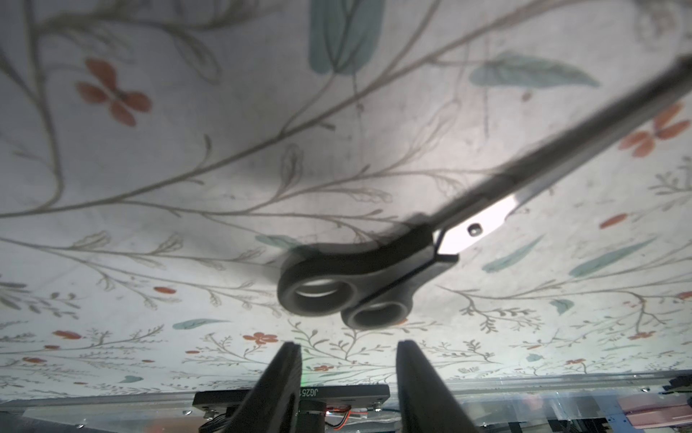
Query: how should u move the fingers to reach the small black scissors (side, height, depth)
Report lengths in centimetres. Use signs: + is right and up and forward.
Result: [+0.8, +2.5, +0.8]
